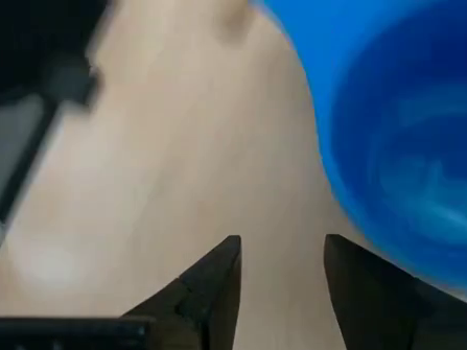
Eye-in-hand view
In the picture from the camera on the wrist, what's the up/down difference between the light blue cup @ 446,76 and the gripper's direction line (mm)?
51 mm up

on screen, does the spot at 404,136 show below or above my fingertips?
above

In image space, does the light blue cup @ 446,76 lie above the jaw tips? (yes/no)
yes

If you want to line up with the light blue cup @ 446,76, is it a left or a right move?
right

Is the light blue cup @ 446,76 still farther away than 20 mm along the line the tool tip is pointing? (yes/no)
yes

